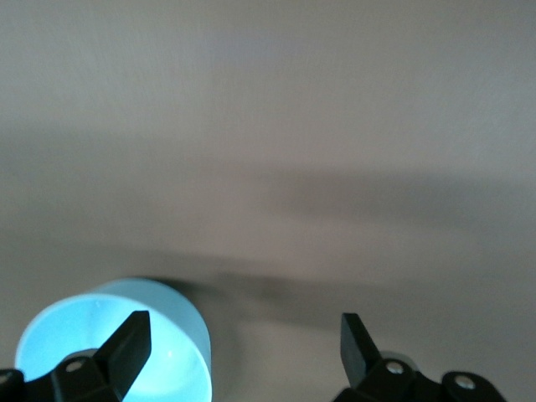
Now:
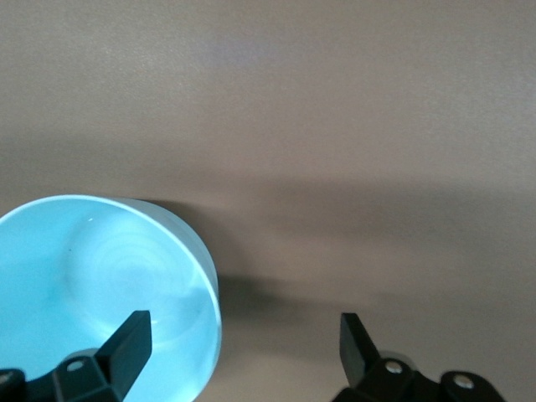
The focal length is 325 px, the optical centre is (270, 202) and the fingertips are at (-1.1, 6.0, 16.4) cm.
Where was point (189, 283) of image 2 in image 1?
[186, 342]
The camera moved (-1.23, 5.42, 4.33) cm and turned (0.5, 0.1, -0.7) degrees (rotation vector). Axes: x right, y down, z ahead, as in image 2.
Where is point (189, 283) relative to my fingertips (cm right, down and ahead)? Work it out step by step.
Same point in image 1: (186, 342)
Lens distortion: small
Without the rotation = (186, 342) rotated by (-0.5, -0.1, 0.7) degrees = (183, 344)
Shift in y = 344 - 283 = 61 px
Pixels from centre = 344 - 202 = 142 px
Depth = (focal length · move down - pixels from centre · move ahead) / shift = (325 · 5.42 - 142 · 4.33) / 61 = (1761.5 - 614.86) / 61 = 1146.64 / 61 = 18.8 cm
Right of the camera = (x - centre x) · depth / focal length = (189 - 270) · 18.8 / 325 = -4.7 cm
Down from the camera = (y - centre y) · depth / focal length = (283 - 202) · 18.8 / 325 = 4.7 cm
Offset = (right, down, depth) - fingertips = (-4.7, 4.7, 18.8) - (-1.1, 6.0, 16.4) = (-3.6, -1.3, 2.4) cm
Between the fingers? no
